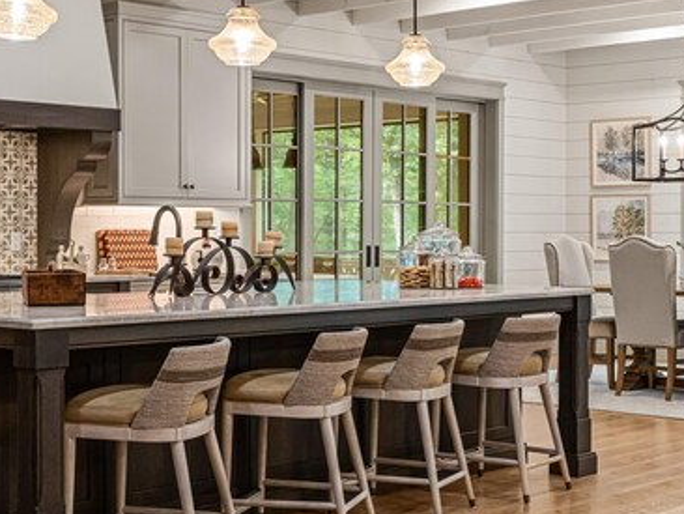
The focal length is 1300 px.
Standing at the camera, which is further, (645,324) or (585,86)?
(585,86)

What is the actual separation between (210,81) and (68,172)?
116cm

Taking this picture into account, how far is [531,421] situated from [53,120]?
3.15 m

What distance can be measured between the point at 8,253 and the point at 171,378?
3770 millimetres

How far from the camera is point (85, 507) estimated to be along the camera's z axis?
455 centimetres

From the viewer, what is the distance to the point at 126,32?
767 centimetres

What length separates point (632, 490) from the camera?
5.60m

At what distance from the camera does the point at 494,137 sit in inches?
412

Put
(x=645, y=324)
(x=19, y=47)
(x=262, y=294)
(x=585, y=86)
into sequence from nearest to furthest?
1. (x=262, y=294)
2. (x=19, y=47)
3. (x=645, y=324)
4. (x=585, y=86)

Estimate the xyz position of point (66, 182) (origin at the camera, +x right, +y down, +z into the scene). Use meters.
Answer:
(-1.58, -0.43, 7.48)

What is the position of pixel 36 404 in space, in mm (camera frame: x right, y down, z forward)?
(-931, 450, 3976)

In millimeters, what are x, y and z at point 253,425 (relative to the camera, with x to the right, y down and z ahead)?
(-351, 666, 5149)

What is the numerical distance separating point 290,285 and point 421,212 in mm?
4146

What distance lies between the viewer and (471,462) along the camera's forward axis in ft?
19.5

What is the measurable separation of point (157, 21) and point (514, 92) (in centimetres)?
378

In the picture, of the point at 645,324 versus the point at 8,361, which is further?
the point at 645,324

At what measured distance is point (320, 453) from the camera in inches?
213

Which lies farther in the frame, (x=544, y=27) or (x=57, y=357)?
(x=544, y=27)

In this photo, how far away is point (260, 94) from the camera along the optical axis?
8.72 meters

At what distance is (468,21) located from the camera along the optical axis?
9078 mm

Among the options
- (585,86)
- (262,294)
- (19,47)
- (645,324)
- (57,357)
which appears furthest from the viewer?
(585,86)

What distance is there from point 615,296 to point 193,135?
295 centimetres

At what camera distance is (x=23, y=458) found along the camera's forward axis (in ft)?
13.1
